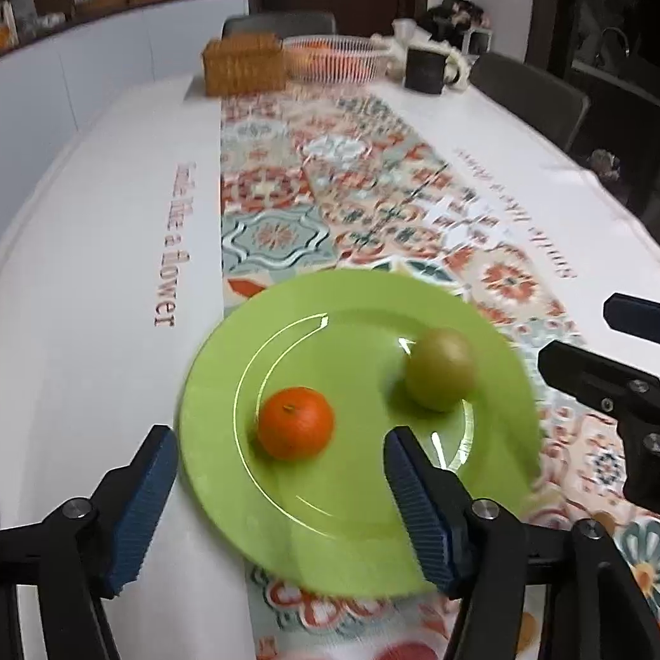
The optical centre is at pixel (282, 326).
Input: If the camera's axes are x forward, y left, z up, what are the coordinates of the mandarin relative to the camera, in cm?
Output: (19.5, -0.8, -4.6)
